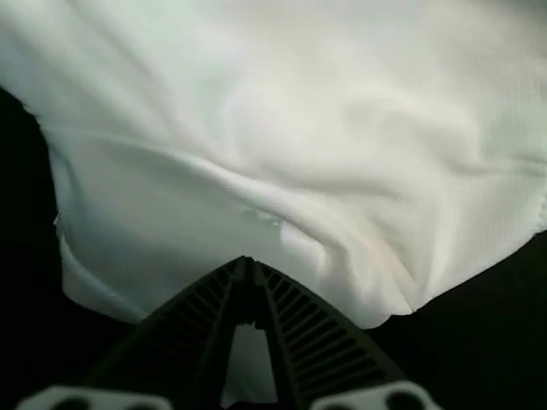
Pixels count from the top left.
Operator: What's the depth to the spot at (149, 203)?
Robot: 14.9 cm
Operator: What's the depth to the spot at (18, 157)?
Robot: 15.4 cm
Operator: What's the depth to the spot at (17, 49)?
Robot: 13.5 cm
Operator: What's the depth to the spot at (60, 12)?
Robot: 13.1 cm
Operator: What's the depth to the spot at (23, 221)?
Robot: 16.4 cm
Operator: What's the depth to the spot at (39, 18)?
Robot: 13.2 cm
